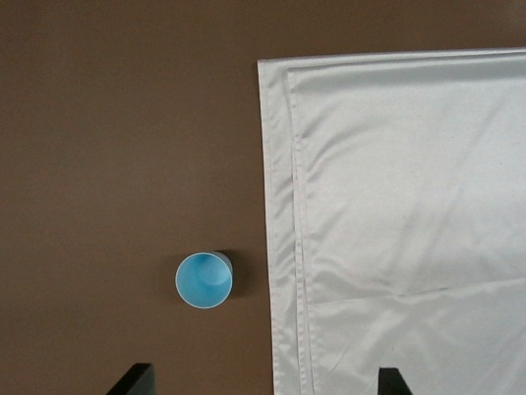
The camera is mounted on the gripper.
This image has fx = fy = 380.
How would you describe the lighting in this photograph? The lighting is somewhat dim, with soft shadows and a gentle sheen on the pale surface.
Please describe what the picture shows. The picture shows, from above, a blue cup on a brown surface beside a folded, shiny white or silver-grey cloth, with two dark gripper tips at the bottom edge.
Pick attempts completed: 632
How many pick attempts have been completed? 632 pick attempts
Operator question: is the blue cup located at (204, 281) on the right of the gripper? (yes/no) no
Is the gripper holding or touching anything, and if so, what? The gripper does not appear to be holding or touching any object.
